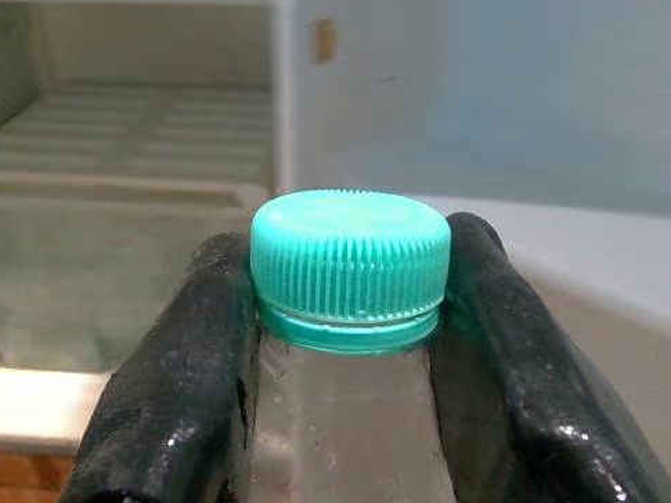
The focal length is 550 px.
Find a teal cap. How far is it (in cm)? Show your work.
Location: (346, 261)
Edges: (251, 272), (447, 272)
Apparent span = 447 - 251 = 196 px
Real span ≈ 2.8 cm
Distance from the camera = focal length × real span / apparent span = 550 × 2.8 / 196 = 7.9 cm
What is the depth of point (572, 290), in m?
0.16
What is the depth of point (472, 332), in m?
0.07
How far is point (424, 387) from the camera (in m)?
0.08
